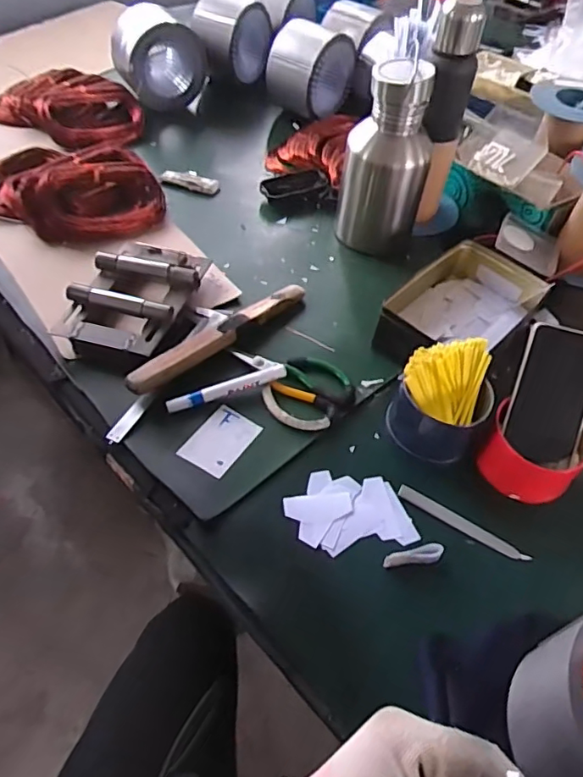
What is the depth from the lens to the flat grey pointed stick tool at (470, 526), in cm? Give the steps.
Edges: (399, 489), (525, 561)
True span parallel to the image plane: about 14.9 cm
Span in pixels = sqrt((525 - 399)^2 + (561 - 489)^2) = 145 px
Focal length: about 550 px
Distance from the camera = focal length * true span / span in pixels = 550 * 14.9 / 145 = 56.5 cm
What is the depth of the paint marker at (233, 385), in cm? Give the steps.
Edges: (167, 411), (285, 368)
True span parallel to the image plane: about 14.5 cm
Span in pixels = sqrt((285 - 167)^2 + (411 - 368)^2) = 126 px
Distance from the camera = focal length * true span / span in pixels = 550 * 14.5 / 126 = 63.3 cm
